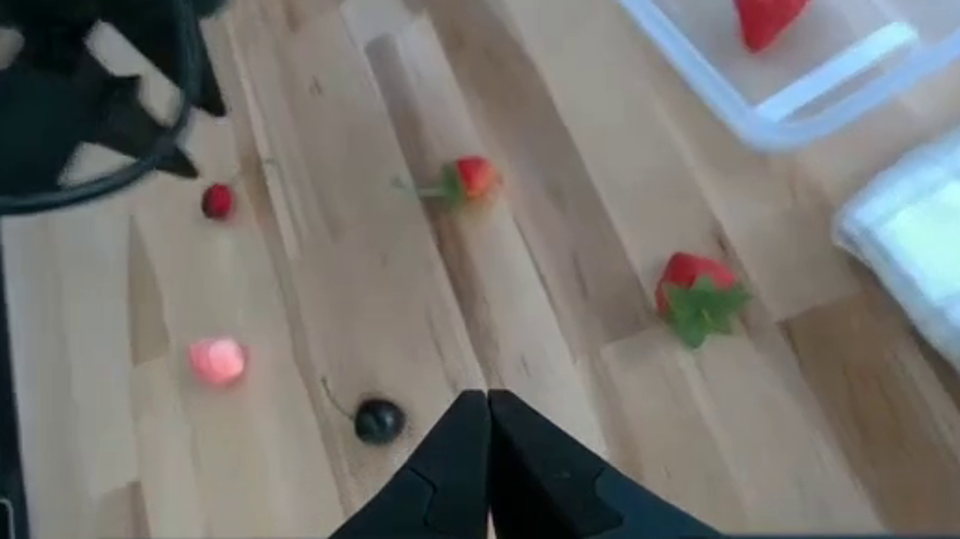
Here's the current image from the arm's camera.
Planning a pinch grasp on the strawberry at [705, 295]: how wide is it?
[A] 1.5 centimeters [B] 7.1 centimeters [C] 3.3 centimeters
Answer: C
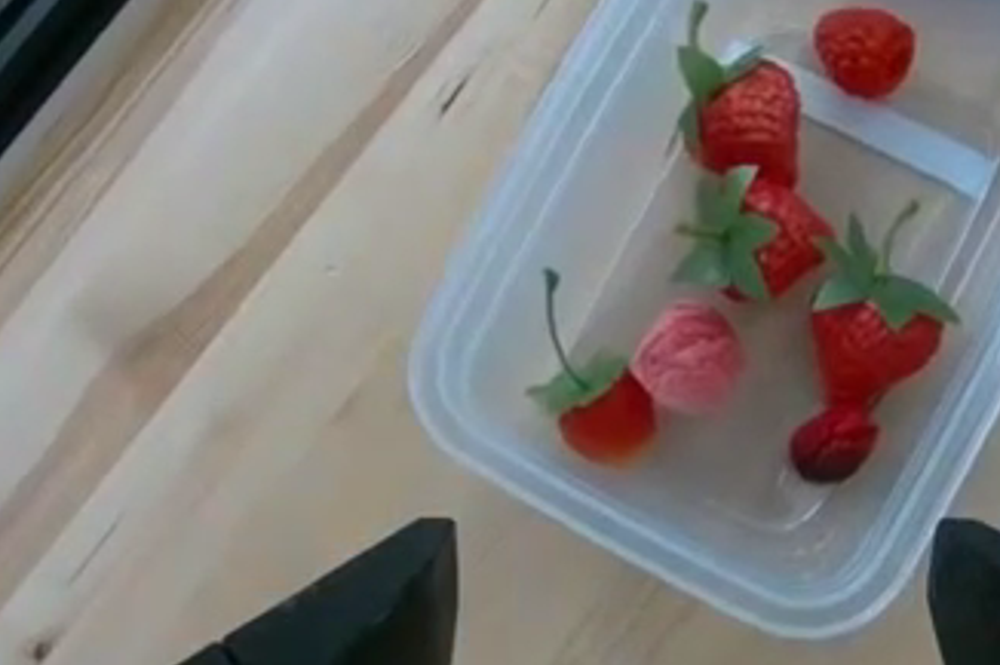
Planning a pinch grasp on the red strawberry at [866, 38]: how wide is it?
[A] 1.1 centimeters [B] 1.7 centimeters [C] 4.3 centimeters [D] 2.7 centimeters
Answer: D
